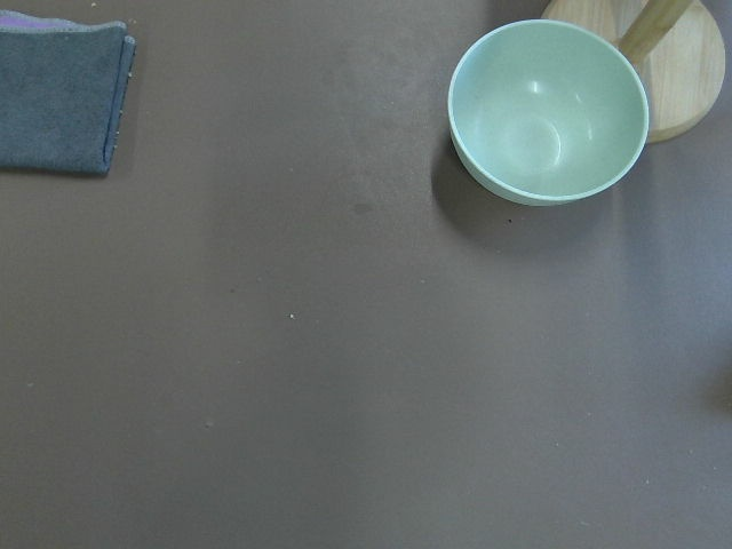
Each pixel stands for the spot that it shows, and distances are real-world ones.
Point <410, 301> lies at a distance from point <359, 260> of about 0.05 m.
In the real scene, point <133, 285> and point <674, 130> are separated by 0.42 m, point to point.
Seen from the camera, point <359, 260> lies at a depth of 0.39 m.
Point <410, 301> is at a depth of 0.38 m.
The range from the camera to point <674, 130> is 0.40 m.
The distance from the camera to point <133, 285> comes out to 0.38 m.
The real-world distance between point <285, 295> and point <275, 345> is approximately 0.04 m.
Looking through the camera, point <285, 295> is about 0.38 m away.
